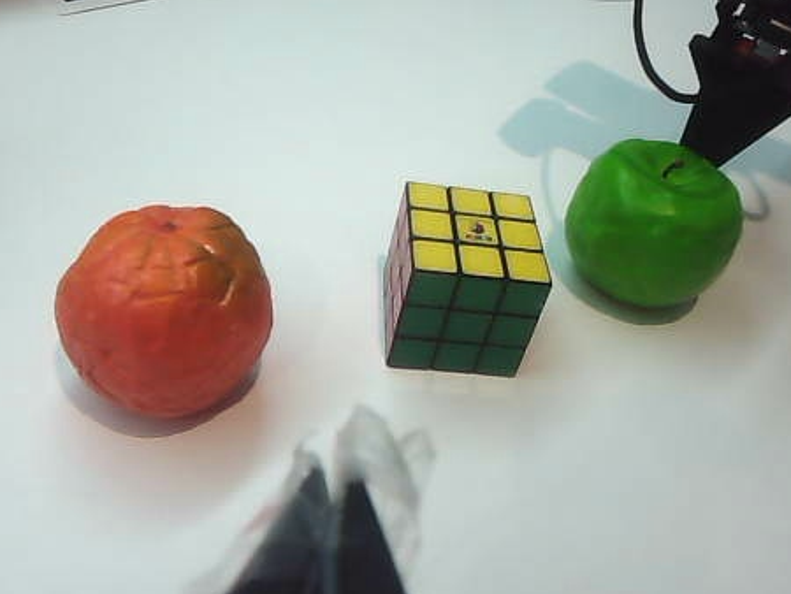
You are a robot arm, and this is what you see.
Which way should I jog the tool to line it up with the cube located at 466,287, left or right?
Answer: right
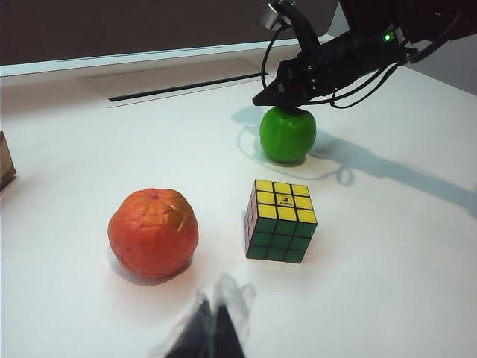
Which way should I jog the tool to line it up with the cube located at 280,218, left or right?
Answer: right
